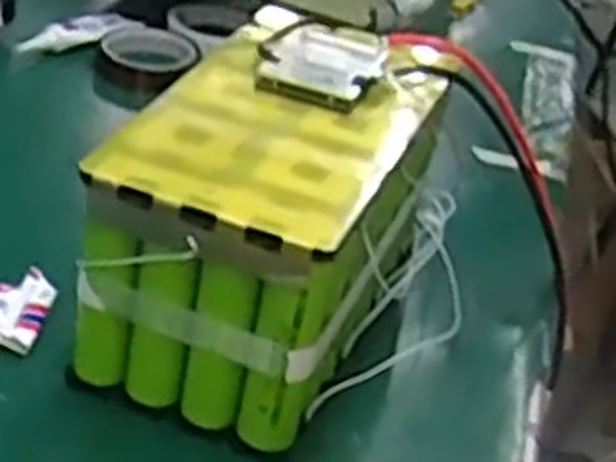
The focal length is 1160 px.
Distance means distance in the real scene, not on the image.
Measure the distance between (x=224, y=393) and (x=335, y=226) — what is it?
0.118 m

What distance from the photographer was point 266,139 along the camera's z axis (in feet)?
2.106

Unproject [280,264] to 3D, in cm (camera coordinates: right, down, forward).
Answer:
(-1.4, 1.6, 57.1)

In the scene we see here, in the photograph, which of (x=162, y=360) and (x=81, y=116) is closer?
(x=162, y=360)

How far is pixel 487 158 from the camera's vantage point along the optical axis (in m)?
0.950

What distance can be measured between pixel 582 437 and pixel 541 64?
16.71 inches

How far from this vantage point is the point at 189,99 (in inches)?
25.86

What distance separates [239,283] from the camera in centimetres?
58.7

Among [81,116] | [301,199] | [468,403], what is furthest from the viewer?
[81,116]

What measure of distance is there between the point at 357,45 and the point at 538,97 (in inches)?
14.62

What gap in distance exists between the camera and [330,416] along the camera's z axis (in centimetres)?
68.6

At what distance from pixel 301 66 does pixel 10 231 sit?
21.4cm

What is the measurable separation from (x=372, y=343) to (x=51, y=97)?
0.367 meters

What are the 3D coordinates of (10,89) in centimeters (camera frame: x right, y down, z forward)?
(-24.1, -11.6, 93.1)

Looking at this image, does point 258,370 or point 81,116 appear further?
point 81,116

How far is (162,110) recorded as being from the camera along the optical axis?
2.081 feet

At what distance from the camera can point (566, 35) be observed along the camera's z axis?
1158 millimetres

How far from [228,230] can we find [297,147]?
3.56 inches

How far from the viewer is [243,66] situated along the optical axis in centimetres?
70.8

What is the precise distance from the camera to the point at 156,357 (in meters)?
0.629

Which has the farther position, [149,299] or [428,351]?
[428,351]

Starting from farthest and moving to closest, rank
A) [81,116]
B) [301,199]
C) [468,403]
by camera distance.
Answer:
[81,116] → [468,403] → [301,199]

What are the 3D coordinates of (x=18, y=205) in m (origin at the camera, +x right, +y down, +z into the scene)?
(-0.192, -0.018, 0.758)
